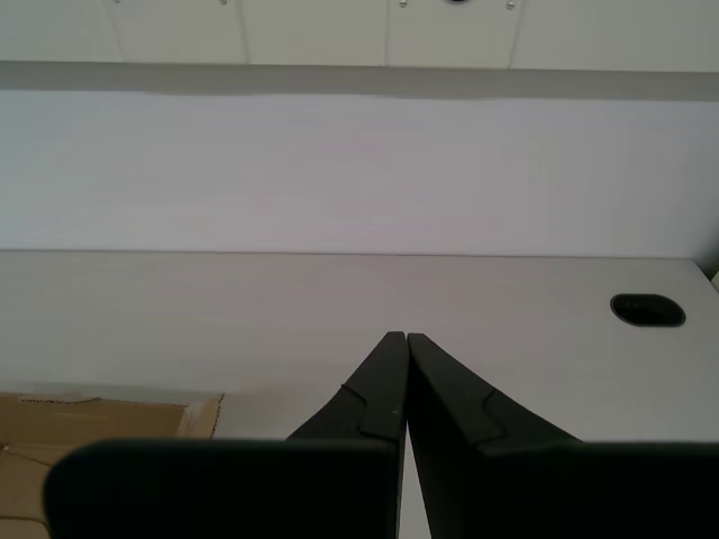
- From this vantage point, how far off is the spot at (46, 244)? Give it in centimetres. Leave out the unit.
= 65.4
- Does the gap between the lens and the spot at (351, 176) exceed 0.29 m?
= Yes
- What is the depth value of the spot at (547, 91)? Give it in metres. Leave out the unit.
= 0.497
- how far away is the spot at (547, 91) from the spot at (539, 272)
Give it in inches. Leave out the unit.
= 10.5
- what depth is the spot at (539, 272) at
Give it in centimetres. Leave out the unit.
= 66.0
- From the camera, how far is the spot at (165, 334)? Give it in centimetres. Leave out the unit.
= 56.8
